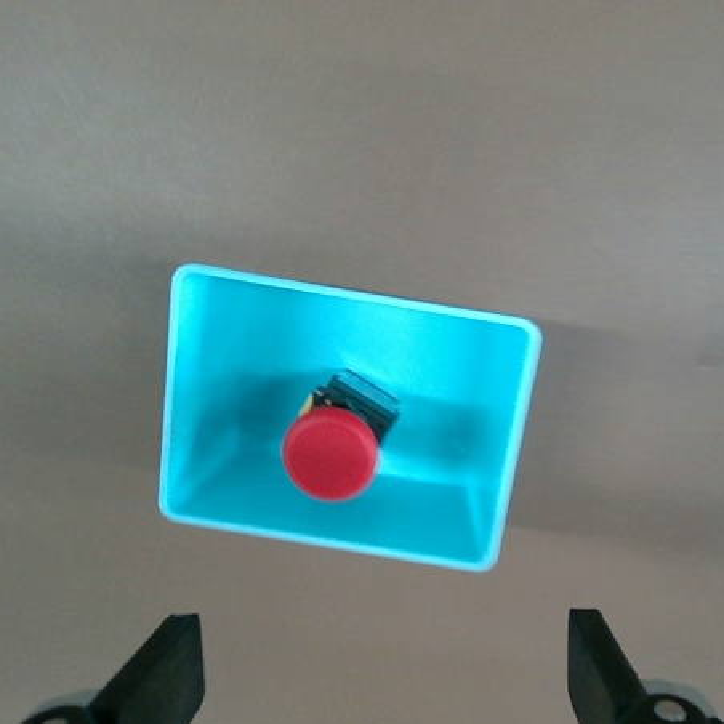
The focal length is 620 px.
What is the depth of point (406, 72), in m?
0.28
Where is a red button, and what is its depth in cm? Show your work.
Pixel: (332, 452)
Endpoints: (282, 454), (377, 454)
Apparent size = 377 − 282 = 95 px
Physical size ≈ 3.7 cm
Depth = focal length × physical size ÷ apparent size = 620 × 3.7 ÷ 95 = 24.1 cm
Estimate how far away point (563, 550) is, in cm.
33.7
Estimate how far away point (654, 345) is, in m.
0.31
